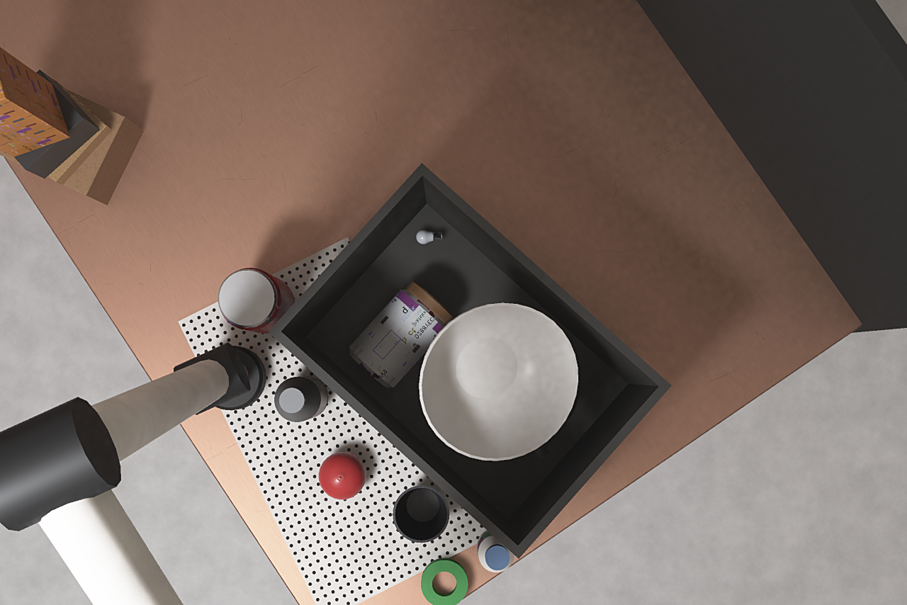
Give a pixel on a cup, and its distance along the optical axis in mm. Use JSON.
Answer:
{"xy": [421, 513], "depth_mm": 1461}

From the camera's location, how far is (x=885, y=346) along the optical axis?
7.299 ft

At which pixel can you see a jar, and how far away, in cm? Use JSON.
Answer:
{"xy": [254, 300], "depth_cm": 133.4}

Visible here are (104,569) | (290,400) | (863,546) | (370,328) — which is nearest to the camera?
(104,569)

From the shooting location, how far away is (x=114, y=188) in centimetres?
148.7

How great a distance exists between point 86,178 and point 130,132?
90mm

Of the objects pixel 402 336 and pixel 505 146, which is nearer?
pixel 402 336

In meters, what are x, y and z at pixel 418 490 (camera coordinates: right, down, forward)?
(-0.046, 0.247, 1.462)

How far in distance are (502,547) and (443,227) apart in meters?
0.425

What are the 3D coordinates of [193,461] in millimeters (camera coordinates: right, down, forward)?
(-515, 316, 2208)

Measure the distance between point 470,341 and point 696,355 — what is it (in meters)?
0.351

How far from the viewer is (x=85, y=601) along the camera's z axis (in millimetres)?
2191

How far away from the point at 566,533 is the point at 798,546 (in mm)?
460

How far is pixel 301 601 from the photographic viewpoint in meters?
1.460

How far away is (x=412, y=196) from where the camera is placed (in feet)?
4.347

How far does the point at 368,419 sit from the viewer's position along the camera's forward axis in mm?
1253

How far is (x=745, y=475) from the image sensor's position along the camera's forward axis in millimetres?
2209

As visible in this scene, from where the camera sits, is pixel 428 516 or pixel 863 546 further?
pixel 863 546

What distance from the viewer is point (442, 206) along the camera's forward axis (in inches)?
54.20
